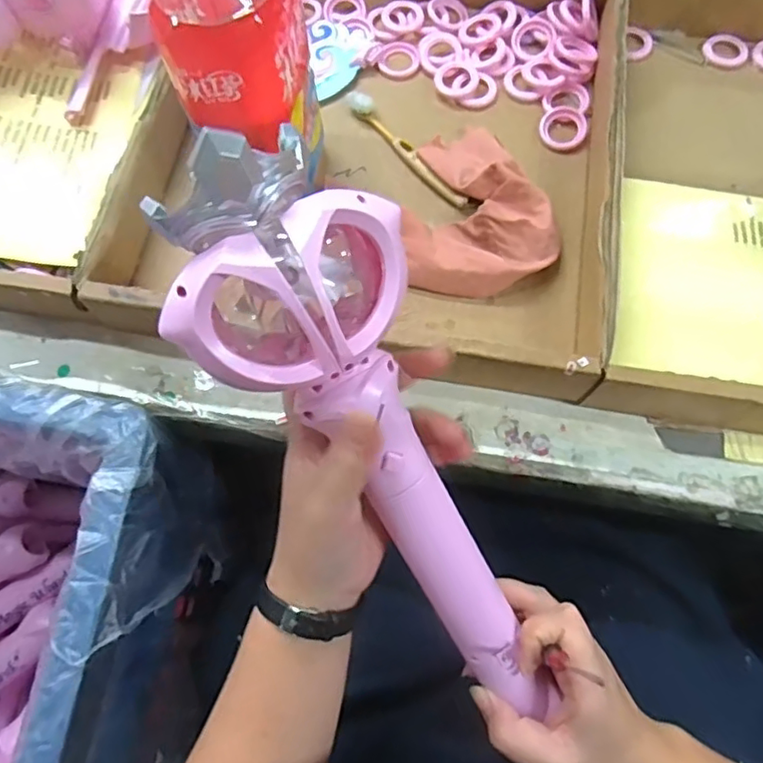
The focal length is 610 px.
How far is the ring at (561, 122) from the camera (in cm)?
49.8
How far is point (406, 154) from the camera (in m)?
0.485
